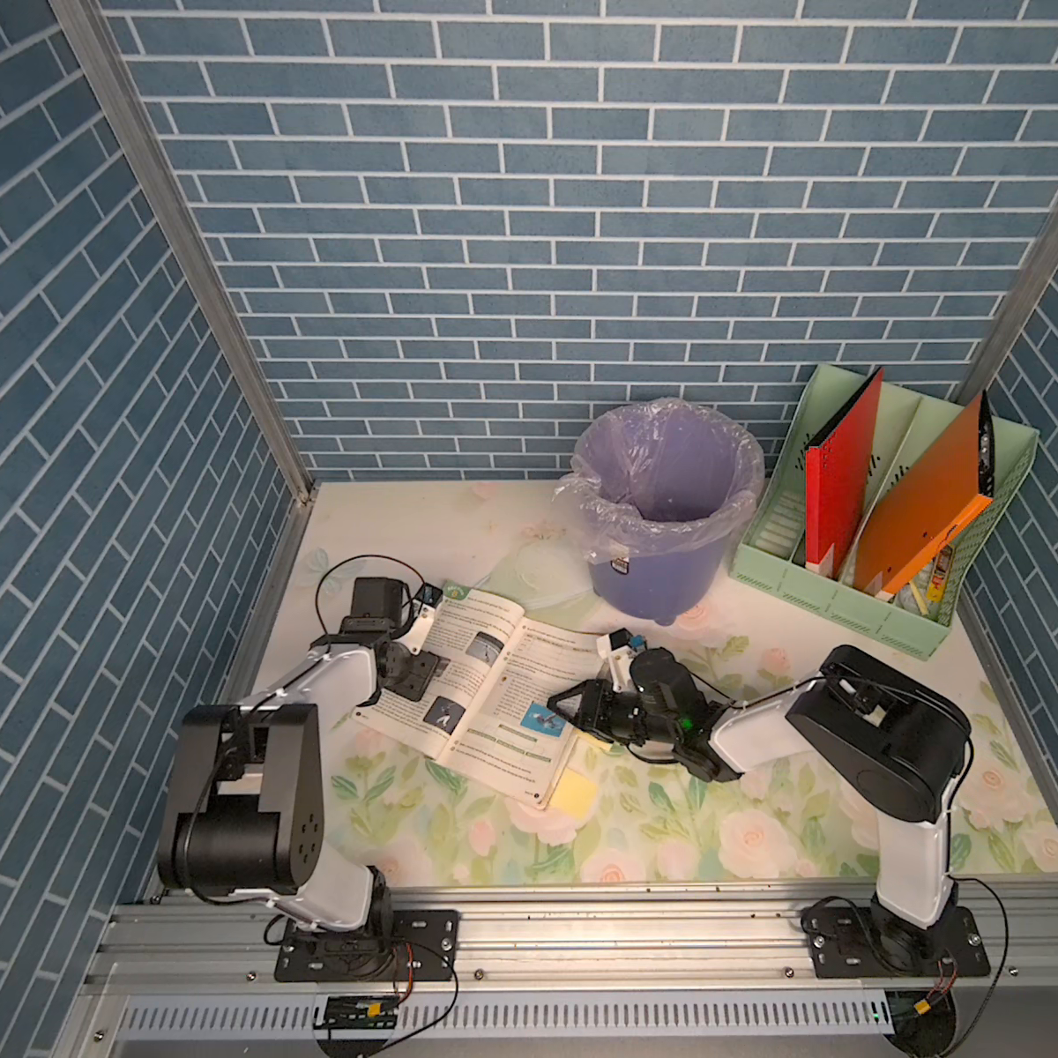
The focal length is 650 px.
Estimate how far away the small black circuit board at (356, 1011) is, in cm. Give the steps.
Endpoints: (313, 1011), (399, 1011)
Real span ≈ 9.3 cm
Span in pixels = 399 - 313 = 86 px
Distance from the camera = focal length · real span / span in pixels = 650 · 9.3 / 86 = 70.3 cm
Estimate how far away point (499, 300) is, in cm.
97.9
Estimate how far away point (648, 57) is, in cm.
74.6
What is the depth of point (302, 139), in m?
0.813
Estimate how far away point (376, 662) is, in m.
0.683
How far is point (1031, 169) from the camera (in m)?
0.849
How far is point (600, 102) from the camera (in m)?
0.779
